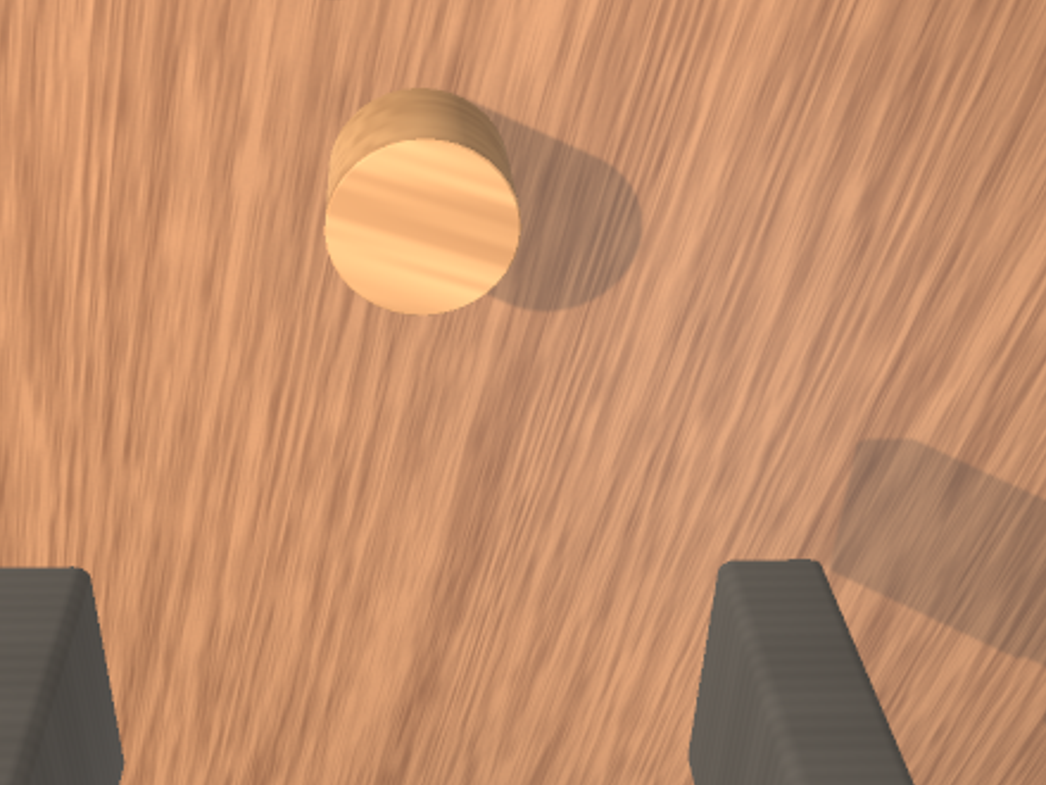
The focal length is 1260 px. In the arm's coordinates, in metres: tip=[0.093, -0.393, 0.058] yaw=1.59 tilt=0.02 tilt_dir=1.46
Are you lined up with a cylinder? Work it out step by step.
Cylinder: at (421, 203)
Spot straight below the gripper: (393, 251)
Gap right in the image ≈ 0.004 m
Gap up in the image ≈ 0.008 m
Image right, in the arm's axes = (cos(yaw), sin(yaw)) = (cos(1.59), sin(1.59)) = (-0.019, 1.000)
Image up, in the arm's axes = (-sin(yaw), cos(yaw)) = (-1.000, -0.019)
Move = gap right × image right + gap up × image up = 0.004 × (-0.019, 1.000) + 0.008 × (-1.000, -0.019) = (-0.008, 0.004) m
New position = tip + move = (0.093, -0.393) + (-0.008, 0.004) = (0.085, -0.389) m
Length of the move = √((-0.008)² + 0.004²) = 0.009 m
Lined up (within 0.02 m)? 0.009 < 0.02, so yes
